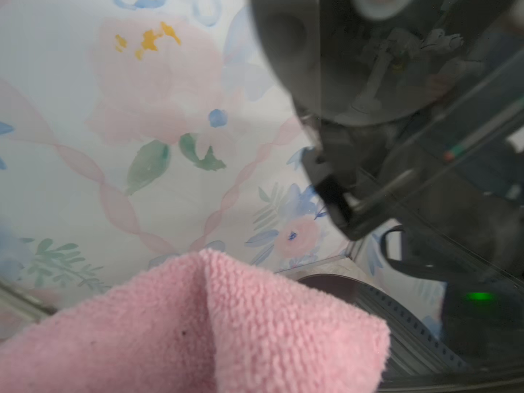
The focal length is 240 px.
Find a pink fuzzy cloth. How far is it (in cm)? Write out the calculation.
Pixel: (96, 367)
Opposite edges: (19, 334), (388, 334)
Apparent size = 388 - 19 = 369 px
Physical size ≈ 10.5 cm
Depth = focal length × physical size / apparent size = 240 × 10.5 / 369 = 6.8 cm
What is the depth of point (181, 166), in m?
0.396
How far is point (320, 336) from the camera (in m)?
0.058
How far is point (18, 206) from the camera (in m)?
0.306
